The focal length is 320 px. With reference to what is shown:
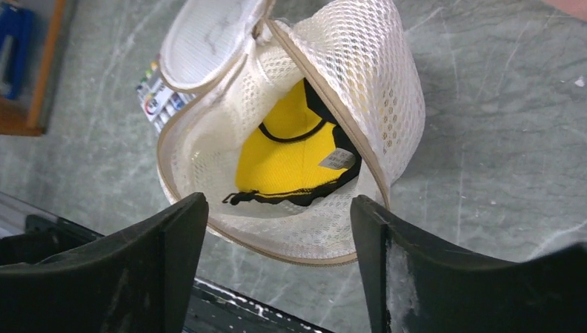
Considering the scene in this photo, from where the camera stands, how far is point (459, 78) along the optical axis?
0.227 metres

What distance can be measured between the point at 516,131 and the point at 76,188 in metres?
0.538

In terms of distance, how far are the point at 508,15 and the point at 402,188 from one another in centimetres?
13.7

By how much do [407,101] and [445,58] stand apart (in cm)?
8.9

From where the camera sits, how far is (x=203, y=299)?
1.126 feet

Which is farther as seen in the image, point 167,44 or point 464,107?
point 167,44

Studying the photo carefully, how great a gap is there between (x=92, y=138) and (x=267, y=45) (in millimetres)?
358

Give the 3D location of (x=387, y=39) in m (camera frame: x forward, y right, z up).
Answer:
(0.160, 0.047, 0.063)

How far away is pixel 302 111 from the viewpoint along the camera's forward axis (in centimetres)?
24.2

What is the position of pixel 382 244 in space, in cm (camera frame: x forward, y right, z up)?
(11.2, 3.1, -2.7)

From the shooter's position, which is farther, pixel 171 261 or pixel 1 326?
pixel 171 261

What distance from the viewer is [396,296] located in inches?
3.90

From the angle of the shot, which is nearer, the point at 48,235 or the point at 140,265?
the point at 140,265

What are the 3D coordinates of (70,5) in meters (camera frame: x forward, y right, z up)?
(0.472, -0.335, 0.241)

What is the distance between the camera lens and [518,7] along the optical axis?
21.0 cm

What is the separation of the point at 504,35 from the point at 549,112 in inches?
2.32

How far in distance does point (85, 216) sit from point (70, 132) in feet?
0.430

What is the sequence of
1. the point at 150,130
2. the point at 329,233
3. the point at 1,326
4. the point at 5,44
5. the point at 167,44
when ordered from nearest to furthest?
the point at 1,326 < the point at 329,233 < the point at 167,44 < the point at 150,130 < the point at 5,44

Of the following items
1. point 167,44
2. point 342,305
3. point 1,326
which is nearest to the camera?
point 1,326

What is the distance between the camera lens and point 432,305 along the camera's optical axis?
2.93 inches

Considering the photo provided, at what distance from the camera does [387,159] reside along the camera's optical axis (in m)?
0.164

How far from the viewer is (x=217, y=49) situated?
295mm

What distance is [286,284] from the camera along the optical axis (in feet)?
0.966
